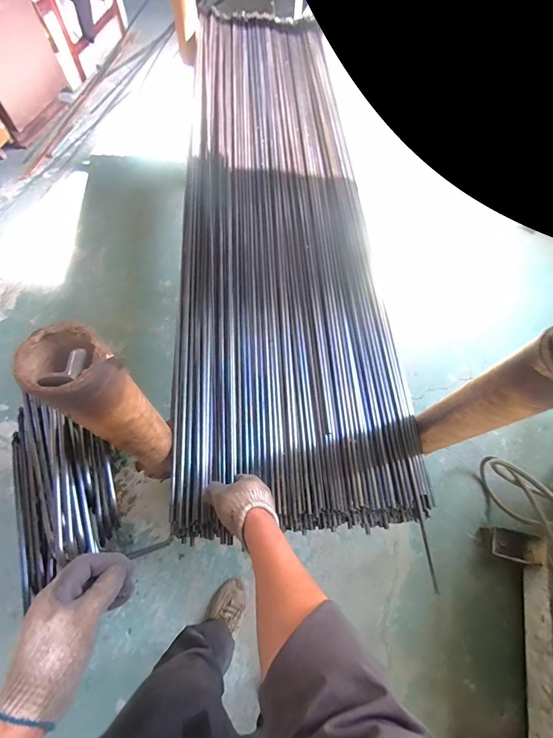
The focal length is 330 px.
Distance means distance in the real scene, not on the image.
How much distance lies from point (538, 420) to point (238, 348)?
59.24 inches

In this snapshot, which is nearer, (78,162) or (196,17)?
(196,17)

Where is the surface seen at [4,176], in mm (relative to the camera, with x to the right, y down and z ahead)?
(-1602, -1131, 1922)

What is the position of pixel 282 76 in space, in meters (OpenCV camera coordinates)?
(0.022, -1.146, 1.279)

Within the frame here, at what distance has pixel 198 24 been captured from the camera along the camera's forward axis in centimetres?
133.9

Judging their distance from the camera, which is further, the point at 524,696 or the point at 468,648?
the point at 468,648

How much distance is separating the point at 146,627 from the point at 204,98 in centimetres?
181.5

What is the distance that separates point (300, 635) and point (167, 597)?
42.58 inches

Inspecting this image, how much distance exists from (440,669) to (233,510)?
115.7cm

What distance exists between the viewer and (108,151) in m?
2.185

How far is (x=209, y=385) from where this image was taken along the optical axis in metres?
0.723

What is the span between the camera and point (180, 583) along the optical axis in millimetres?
1144

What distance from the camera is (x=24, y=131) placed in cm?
192.3

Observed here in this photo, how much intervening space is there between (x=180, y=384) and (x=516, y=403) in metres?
0.602

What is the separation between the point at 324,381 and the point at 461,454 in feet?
3.311

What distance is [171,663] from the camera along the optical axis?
65.5 centimetres

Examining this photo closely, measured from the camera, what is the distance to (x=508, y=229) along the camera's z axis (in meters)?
1.975

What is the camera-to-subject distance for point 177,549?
120.1cm

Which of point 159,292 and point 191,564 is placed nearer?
point 191,564

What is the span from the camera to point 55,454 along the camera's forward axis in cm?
52.5

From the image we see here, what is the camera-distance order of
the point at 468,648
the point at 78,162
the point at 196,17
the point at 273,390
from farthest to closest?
1. the point at 78,162
2. the point at 196,17
3. the point at 468,648
4. the point at 273,390

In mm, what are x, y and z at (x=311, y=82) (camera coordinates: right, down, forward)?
(134, -1109, 1264)

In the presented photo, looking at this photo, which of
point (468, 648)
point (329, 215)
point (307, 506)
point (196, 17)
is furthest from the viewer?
point (196, 17)
